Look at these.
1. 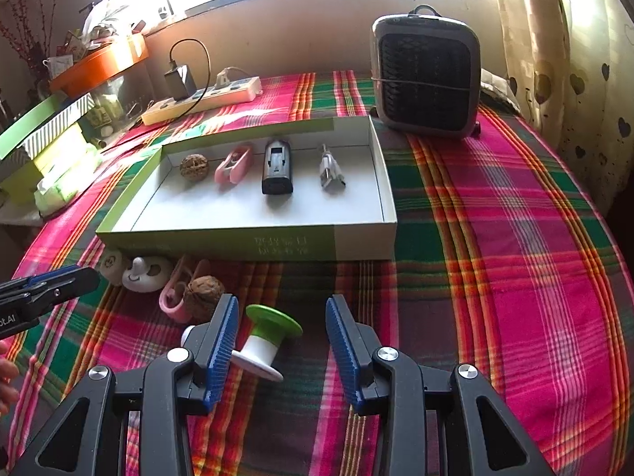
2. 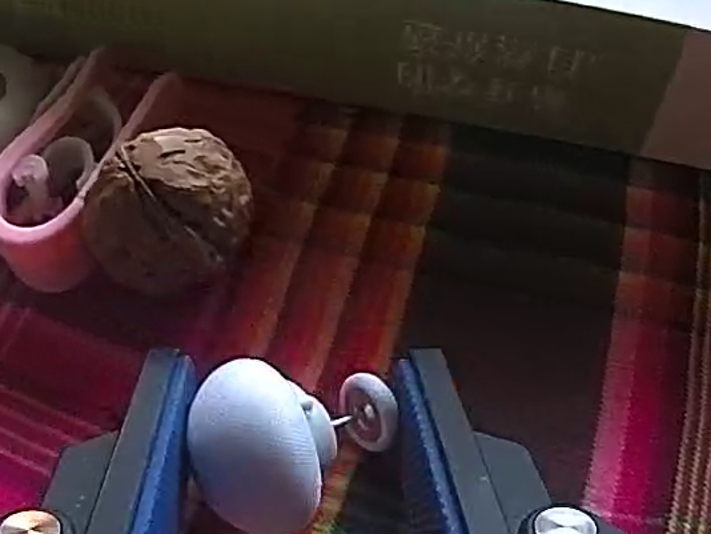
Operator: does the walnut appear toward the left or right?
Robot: Left
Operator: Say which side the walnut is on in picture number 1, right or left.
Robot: Left
